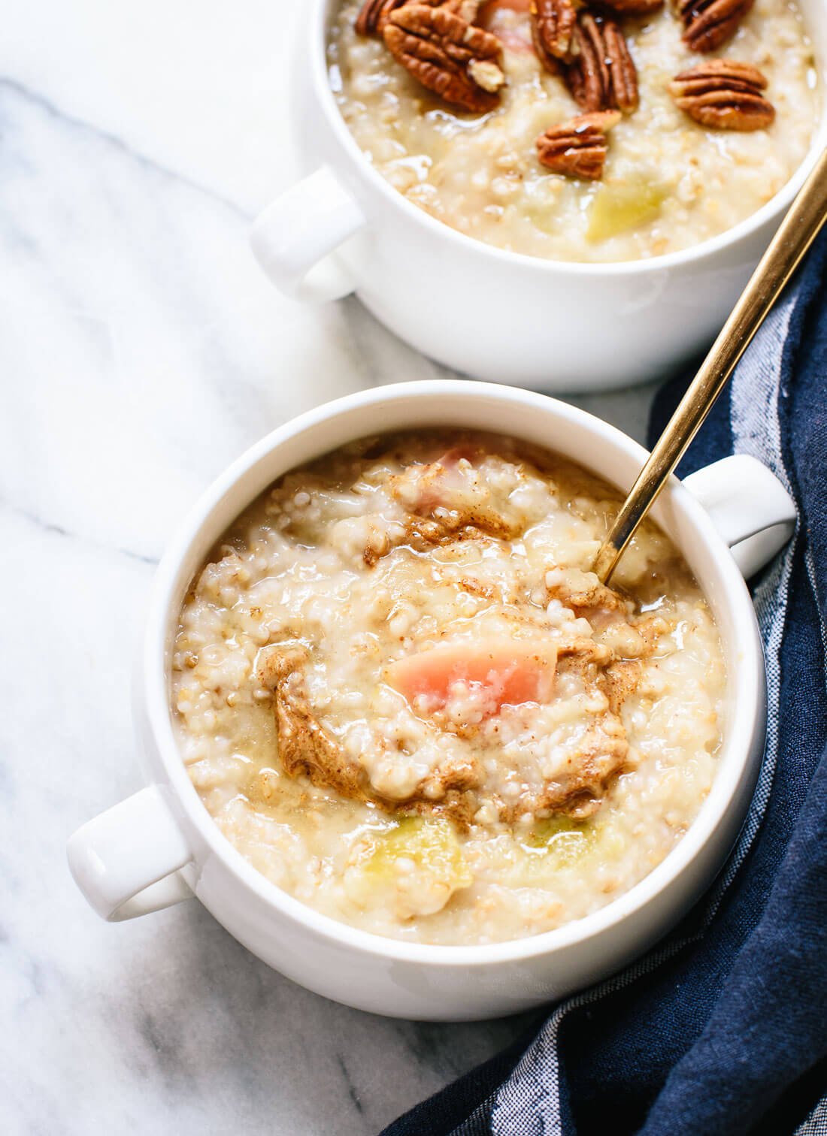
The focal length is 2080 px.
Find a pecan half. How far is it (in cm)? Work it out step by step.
Pixel: (724, 95)
Edge pixels: (671, 81), (773, 109)
Apparent size = sqrt((773 - 671)**2 + (109 - 81)**2) = 106 px
True size ~ 2.5 cm
Distance = focal length * true size / apparent size = 2080 * 2.5 / 106 = 49.1 cm
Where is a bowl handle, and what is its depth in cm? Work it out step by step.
Pixel: (308, 237)
Edge pixels: (295, 297), (322, 166)
Apparent size = sqrt((322 - 295)**2 + (297 - 166)**2) = 134 px
True size ~ 3.1 cm
Distance = focal length * true size / apparent size = 2080 * 3.1 / 134 = 48.1 cm
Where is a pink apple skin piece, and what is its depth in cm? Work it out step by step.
Pixel: (477, 670)
Edge pixels: (389, 675), (555, 668)
Apparent size = sqrt((555 - 389)**2 + (675 - 668)**2) = 166 px
True size ~ 3.4 cm
Distance = focal length * true size / apparent size = 2080 * 3.4 / 166 = 42.6 cm
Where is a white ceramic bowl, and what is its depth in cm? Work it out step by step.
Pixel: (358, 960)
Edge pixels: (102, 914), (767, 472)
Apparent size = sqrt((767 - 102)**2 + (914 - 472)**2) = 798 px
True size ~ 16.3 cm
Distance = focal length * true size / apparent size = 2080 * 16.3 / 798 = 42.5 cm
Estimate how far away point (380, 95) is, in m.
0.493
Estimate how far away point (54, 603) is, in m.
0.497
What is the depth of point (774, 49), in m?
0.504
